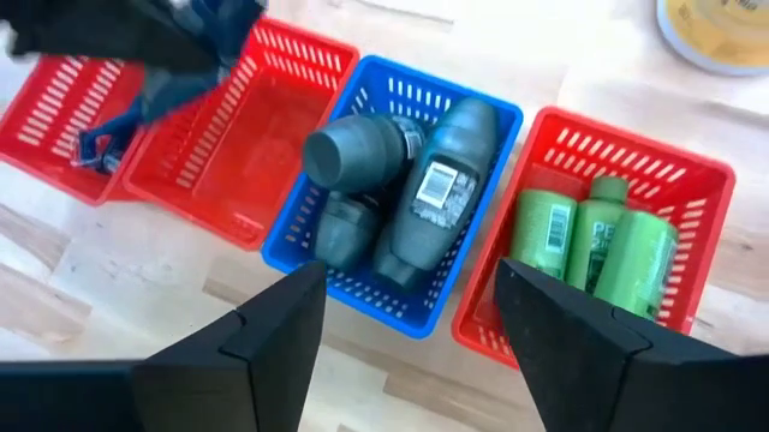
Relative to the jaws, the side-to-side position of the end red basket seen at (49, 114) is 28 centimeters to the left.
The horizontal and vertical correction to target the blue basket seen at (387, 299) is 1 centimeter to the left and 9 centimeters down.
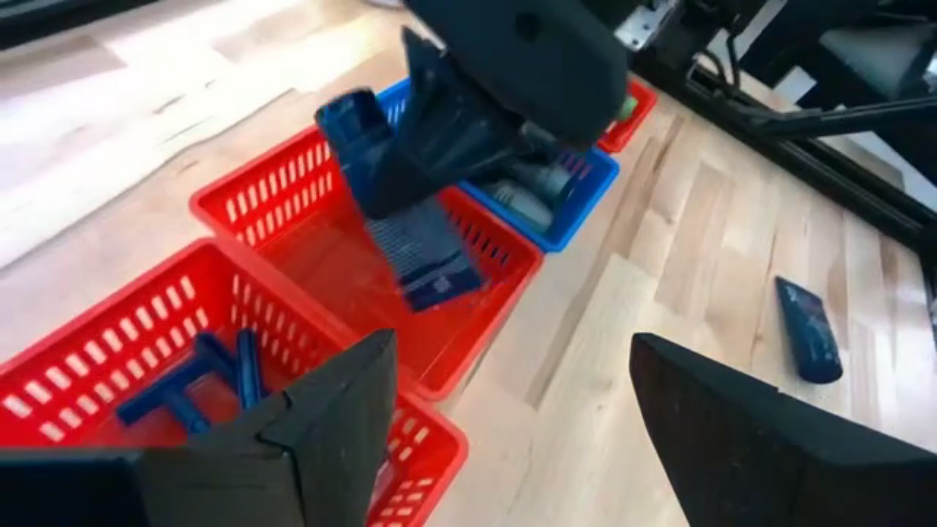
Relative to the jaws, the side-to-side position of the blue razors seen at (179, 381) is 15 centimeters to the left.
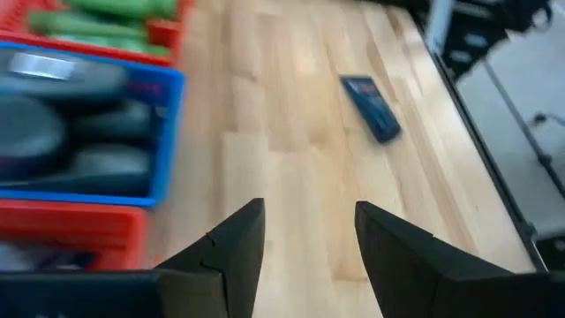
Relative to the jaws, the side-to-side position of the flat dark sachet seen at (371, 109) is 9 centimeters to the right.
